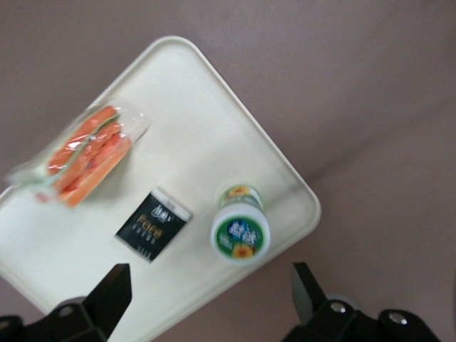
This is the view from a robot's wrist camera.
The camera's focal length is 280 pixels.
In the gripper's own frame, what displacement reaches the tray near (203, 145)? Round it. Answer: Left 2cm; up 6cm; forward 17cm.
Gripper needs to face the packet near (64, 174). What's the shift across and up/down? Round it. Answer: Left 13cm; up 4cm.
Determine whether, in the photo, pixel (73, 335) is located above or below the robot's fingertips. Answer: Below.
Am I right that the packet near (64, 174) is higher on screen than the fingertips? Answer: Yes.
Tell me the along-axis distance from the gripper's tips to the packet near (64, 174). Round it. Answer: 8cm.
